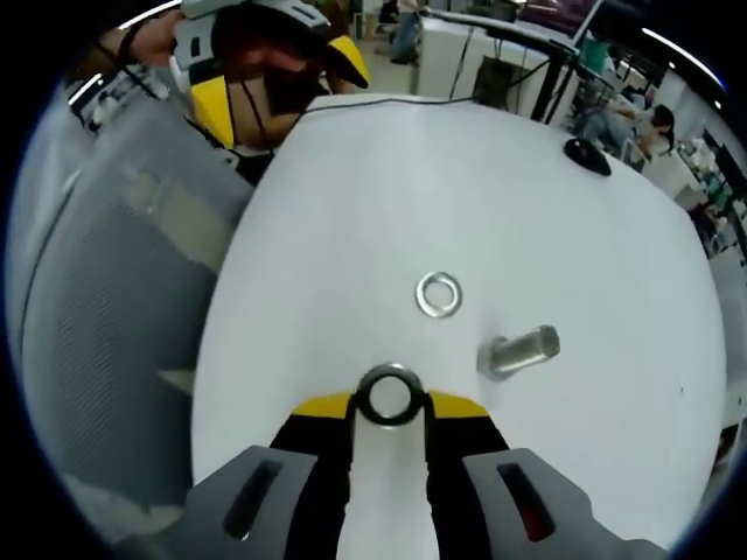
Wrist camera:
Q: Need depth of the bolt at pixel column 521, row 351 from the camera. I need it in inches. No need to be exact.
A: 5 in
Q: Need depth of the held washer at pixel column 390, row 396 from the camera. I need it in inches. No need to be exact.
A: 6 in
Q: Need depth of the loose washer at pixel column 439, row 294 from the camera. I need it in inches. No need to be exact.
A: 7 in
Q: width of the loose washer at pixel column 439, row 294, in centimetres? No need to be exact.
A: 4 cm
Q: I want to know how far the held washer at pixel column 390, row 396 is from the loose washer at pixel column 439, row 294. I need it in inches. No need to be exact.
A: 3 in
